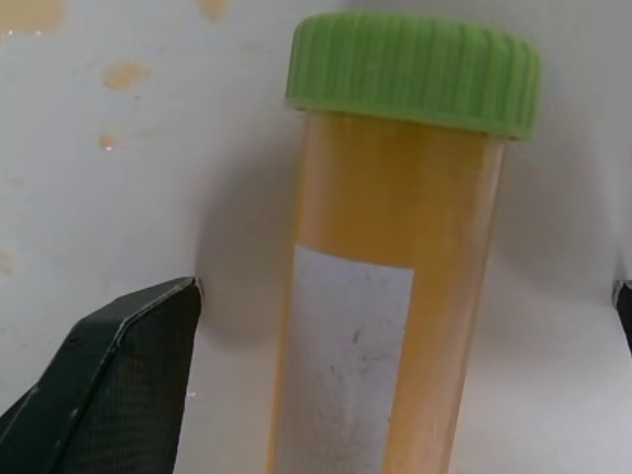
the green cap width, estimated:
1.3 cm
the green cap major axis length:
3.5 cm
